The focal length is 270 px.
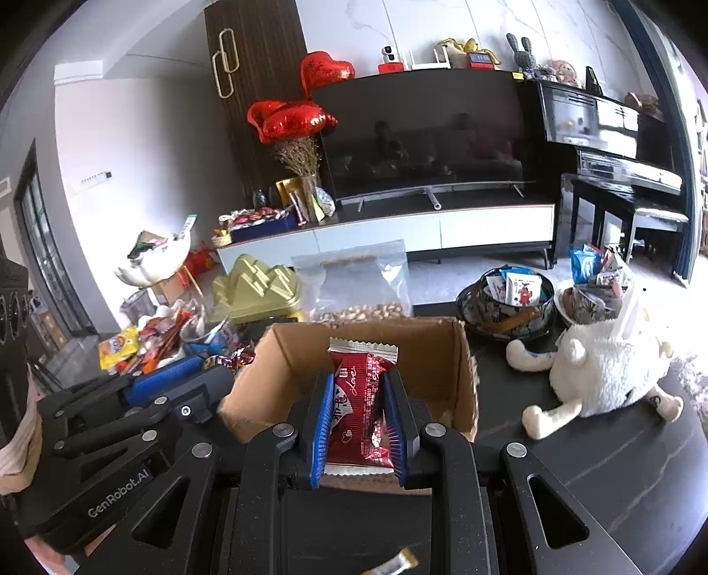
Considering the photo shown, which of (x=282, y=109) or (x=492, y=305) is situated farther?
(x=282, y=109)

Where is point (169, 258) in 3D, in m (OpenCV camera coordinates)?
(-0.373, -0.090, 0.441)

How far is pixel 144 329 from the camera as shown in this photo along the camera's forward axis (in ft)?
1.665

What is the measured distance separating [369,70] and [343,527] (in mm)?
1844

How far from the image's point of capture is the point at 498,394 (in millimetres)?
351

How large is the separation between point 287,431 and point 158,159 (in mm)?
3089

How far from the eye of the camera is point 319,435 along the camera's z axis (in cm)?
7.9

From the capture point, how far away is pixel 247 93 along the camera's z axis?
1.249 m

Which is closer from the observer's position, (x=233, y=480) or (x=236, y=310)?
(x=233, y=480)

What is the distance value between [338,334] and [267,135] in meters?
1.292

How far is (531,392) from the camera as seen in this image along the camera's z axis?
33.4 centimetres

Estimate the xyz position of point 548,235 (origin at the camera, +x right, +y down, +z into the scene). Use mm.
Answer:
(1062, -387, 1214)

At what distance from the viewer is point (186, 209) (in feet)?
7.854

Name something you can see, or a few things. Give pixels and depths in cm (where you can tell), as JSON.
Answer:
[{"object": "plush sheep", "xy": [606, 367]}, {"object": "red snack packet", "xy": [360, 397], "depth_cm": 11.3}]

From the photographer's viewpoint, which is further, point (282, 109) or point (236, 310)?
point (282, 109)

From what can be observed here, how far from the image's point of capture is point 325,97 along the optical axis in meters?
1.190

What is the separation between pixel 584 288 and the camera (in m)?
0.377
